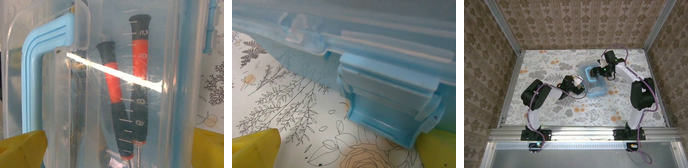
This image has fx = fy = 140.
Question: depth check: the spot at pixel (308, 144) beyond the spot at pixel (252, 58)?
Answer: no

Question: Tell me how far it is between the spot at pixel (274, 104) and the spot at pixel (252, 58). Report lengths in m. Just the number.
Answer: 0.089

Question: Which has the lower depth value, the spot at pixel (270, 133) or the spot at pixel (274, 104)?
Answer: spot at pixel (270, 133)

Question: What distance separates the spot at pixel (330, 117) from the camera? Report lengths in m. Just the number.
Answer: 0.117

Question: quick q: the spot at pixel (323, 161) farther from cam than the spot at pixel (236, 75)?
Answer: no

